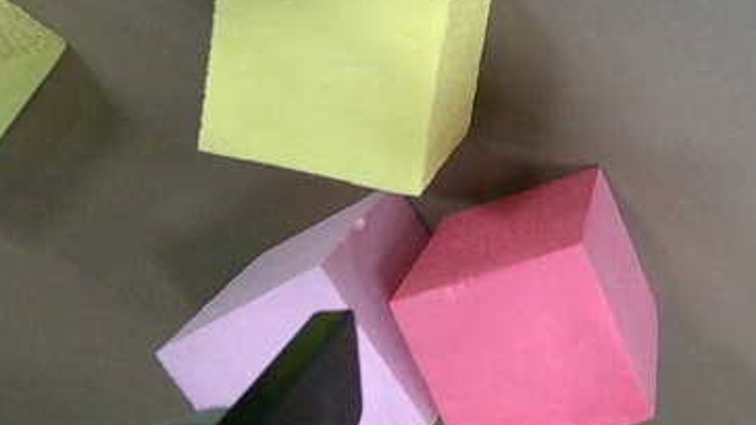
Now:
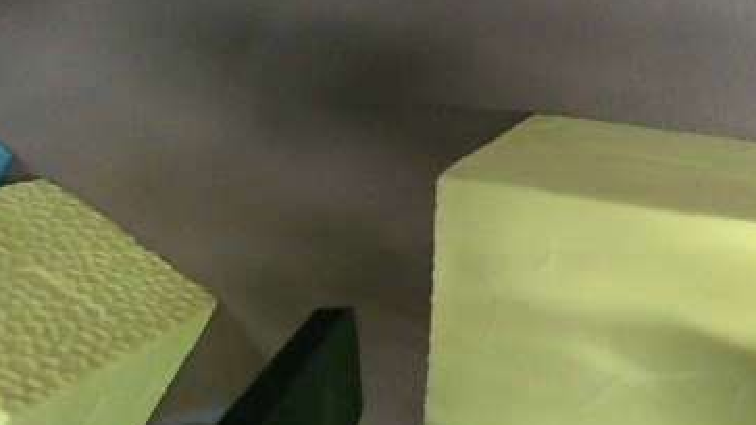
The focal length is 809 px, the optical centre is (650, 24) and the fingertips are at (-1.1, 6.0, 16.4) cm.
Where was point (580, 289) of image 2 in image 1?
[304, 17]
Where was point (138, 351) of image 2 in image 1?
[6, 62]
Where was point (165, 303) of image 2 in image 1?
[26, 37]
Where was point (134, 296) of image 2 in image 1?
[1, 29]
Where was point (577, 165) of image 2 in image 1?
out of view
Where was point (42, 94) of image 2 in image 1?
out of view
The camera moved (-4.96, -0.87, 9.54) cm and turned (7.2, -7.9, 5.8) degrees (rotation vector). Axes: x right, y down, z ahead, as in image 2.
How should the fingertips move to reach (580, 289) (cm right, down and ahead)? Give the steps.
In image 1: (304, 17)
Lens distortion: small
Without the rotation = (304, 17) rotated by (-7.2, 7.9, -5.8) degrees = (433, 145)
Shift in x = 433 - 580 = -147 px
Pixels from centre = 433 - 650 = -217 px
Depth = (focal length × move right - pixels from centre × move ahead) / shift = (809 × (-4.96) - (-217) × 9.54) / (-147) = (-4012.64 - (-2070.18)) / (-147) = -1942.46 / (-147) = 13.2 cm
Right of the camera = (x - centre x) × depth / focal length = (580 - 650) × 13.2 / 809 = -1.1 cm
Down from the camera = (y - centre y) × depth / focal length = (289 - 24) × 13.2 / 809 = 4.3 cm
Offset = (right, down, depth) - fingertips = (-1.1, 4.3, 13.2) - (-1.1, 6.0, 16.4) = (0.0, -1.7, -3.2) cm
Would closing now pinch that exact spot? no
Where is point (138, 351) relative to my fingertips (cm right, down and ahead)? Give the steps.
In image 1: (6, 62)
Lens distortion: small
Without the rotation = (6, 62) rotated by (-7.2, 7.9, -5.8) degrees = (173, 212)
Shift in y = 212 - 351 = -139 px
Pixels from centre = 212 - 24 = 188 px
Depth = (focal length × move down - pixels from centre × move ahead) / shift = (809 × (-0.87) - 188 × 9.54) / (-139) = (-703.83 - 1793.52) / (-139) = -2497.35 / (-139) = 18.0 cm
Right of the camera ≈ -11.6 cm
Down from the camera ≈ 7.3 cm
Offset = (right, down, depth) - fingertips = (-11.6, 7.3, 18.0) - (-1.1, 6.0, 16.4) = (-10.5, 1.3, 1.6) cm
Would closing now pinch that exact spot? no
